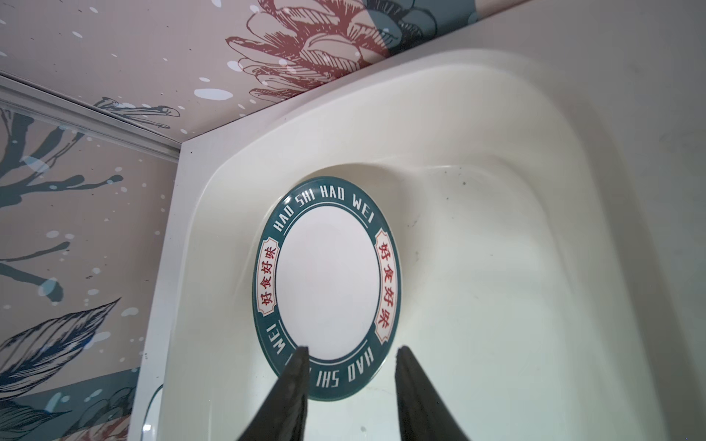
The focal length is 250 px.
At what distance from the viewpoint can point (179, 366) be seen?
0.239m

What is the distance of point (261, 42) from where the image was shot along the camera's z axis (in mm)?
283

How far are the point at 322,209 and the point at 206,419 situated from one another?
233 mm

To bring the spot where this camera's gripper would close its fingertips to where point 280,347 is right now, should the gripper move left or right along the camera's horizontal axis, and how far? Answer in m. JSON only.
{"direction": "left", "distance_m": 0.070}

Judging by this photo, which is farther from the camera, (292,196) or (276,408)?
(292,196)

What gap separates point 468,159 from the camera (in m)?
0.178

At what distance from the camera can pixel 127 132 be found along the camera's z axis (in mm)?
503

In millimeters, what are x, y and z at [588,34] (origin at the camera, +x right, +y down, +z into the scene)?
(157, -113, 164)

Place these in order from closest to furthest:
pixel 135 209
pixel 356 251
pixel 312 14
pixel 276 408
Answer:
pixel 276 408
pixel 356 251
pixel 312 14
pixel 135 209

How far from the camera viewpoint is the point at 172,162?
58.7 centimetres

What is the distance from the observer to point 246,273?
0.298 metres

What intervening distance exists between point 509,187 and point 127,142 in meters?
0.678

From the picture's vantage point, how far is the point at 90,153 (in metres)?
0.477

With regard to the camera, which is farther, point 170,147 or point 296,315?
point 170,147

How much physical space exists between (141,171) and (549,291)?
0.713 metres

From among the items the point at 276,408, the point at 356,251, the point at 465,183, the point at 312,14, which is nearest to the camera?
the point at 276,408

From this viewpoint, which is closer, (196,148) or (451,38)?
(451,38)

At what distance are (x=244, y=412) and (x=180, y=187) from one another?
1.375 ft

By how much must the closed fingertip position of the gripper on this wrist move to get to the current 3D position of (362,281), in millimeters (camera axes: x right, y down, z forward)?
(10, 1, 117)

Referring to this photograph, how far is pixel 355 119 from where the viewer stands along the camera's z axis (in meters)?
0.179

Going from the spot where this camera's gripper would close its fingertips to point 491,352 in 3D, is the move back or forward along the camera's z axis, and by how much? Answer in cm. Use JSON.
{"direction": "forward", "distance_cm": 7.2}

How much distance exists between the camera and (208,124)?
1.560 ft

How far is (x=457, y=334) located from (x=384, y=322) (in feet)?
0.174

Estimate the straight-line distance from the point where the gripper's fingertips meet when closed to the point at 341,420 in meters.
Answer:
0.175

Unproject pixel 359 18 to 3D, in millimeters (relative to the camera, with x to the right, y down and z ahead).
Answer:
(7, -181, 241)

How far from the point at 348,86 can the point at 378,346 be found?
0.565 feet

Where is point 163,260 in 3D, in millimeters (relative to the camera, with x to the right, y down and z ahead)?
(-385, 82, 505)
